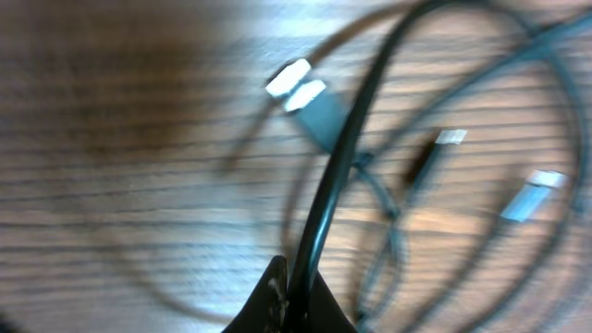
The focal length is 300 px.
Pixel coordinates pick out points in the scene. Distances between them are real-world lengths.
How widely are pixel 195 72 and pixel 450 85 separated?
3.90 inches

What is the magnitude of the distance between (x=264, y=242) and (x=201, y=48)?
7.8 cm

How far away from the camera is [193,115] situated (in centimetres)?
10.2

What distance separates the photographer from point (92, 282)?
4.46 inches

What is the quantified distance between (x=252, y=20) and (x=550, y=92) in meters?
0.14

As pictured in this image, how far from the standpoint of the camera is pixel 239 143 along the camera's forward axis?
109 mm

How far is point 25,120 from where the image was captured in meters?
0.09

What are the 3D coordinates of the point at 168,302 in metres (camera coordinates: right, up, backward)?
(-0.054, -0.056, -0.125)

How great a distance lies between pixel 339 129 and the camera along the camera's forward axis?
0.11 metres

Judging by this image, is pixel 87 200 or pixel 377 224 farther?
pixel 377 224

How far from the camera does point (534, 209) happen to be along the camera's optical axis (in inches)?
6.41

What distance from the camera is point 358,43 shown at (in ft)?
0.35

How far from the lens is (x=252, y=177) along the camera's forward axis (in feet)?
0.38

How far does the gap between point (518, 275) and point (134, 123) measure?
0.22 metres

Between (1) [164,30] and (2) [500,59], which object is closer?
(1) [164,30]

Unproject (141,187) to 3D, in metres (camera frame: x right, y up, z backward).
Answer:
(-0.055, -0.007, -0.106)

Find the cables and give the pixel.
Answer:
(323, 200)

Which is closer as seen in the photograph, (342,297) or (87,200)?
(87,200)
